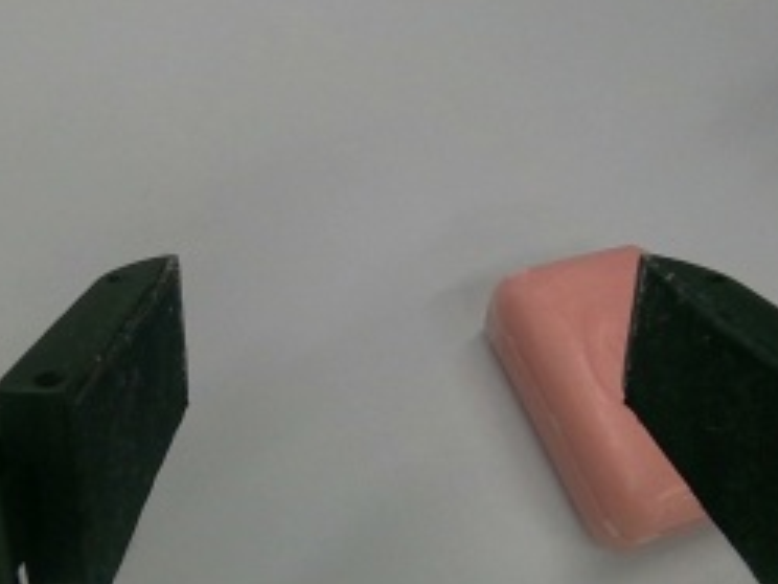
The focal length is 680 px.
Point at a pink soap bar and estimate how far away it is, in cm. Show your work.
Position in the image: (559, 312)
Opposite edges: (557, 261), (626, 548)
Size in pixels = √((626 - 557)² + (548 - 261)²) = 295 px
Actual size ≈ 7.7 cm
Depth = focal length · actual size / size in pixels = 680 · 7.7 / 295 = 17.7 cm
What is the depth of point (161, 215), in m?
0.233
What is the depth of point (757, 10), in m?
0.340
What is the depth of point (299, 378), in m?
0.198
